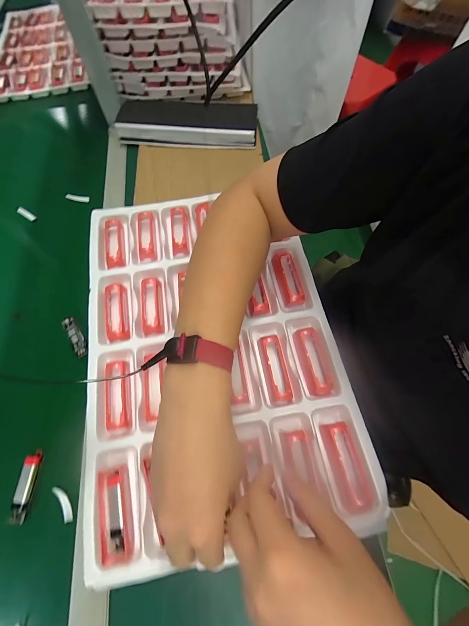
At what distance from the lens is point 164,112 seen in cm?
58.3

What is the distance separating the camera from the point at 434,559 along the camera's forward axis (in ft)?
3.232

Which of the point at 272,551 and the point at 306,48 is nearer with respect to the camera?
the point at 272,551

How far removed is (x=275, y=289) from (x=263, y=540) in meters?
0.266

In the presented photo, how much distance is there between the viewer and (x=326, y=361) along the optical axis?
37.4cm

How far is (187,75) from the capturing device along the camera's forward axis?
1.752ft

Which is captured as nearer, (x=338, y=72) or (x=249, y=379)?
(x=249, y=379)

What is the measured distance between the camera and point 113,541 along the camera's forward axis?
301 mm

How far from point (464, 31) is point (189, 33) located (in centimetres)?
74.3

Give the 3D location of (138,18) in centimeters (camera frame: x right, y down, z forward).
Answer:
(-17.6, -53.8, 44.2)

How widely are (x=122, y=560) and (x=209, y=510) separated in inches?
6.08

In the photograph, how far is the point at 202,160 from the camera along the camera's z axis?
0.574 meters

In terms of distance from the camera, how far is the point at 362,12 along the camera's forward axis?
0.505 m

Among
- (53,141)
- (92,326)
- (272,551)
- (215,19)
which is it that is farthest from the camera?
(53,141)

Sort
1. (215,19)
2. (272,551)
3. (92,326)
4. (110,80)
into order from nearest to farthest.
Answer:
(272,551)
(92,326)
(215,19)
(110,80)

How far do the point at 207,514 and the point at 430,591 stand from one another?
113.5 cm

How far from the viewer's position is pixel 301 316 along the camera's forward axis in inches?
15.13

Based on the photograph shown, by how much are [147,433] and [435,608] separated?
1079mm

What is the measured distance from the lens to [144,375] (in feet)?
1.171

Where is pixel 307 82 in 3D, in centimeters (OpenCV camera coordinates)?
(18.2, -57.7, 64.3)

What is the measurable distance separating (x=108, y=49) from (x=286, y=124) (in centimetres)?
43.6

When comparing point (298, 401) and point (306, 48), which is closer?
point (298, 401)

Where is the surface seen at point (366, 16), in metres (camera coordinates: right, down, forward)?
(0.266, -0.598, 0.511)
